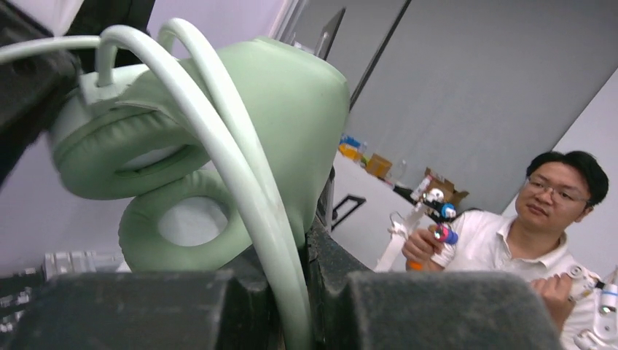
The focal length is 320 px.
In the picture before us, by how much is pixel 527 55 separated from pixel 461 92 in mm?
463

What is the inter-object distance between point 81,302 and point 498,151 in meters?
2.511

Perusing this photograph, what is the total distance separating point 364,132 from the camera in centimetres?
286.0

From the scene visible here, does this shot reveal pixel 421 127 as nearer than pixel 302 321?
No

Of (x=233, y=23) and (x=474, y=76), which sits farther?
(x=474, y=76)

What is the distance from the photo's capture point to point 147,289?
0.033m

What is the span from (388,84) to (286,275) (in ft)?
9.738

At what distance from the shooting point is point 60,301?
0.105 ft

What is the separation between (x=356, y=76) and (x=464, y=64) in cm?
96.2

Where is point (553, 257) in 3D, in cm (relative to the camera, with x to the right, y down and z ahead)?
(65.0, 20.5, 80.8)

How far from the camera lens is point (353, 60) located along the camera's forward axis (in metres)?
3.103

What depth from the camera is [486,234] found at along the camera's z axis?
3.136 feet

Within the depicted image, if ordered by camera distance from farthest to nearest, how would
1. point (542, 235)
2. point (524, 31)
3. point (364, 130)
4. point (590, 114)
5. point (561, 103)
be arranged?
point (364, 130), point (524, 31), point (561, 103), point (590, 114), point (542, 235)

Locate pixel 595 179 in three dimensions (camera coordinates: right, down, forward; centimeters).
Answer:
(76.8, 0.4, 81.8)

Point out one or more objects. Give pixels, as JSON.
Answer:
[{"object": "light round cable", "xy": [243, 188]}]

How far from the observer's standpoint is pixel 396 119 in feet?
8.785

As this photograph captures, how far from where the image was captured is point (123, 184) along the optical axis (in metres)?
0.147

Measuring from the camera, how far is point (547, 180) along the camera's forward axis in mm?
868
